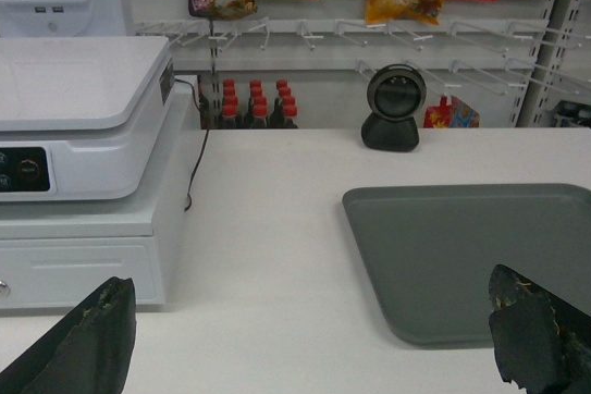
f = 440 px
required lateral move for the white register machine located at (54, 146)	left
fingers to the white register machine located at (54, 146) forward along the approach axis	8.9 in
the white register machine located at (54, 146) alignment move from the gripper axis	6.5 in to the left, then 2.6 in down
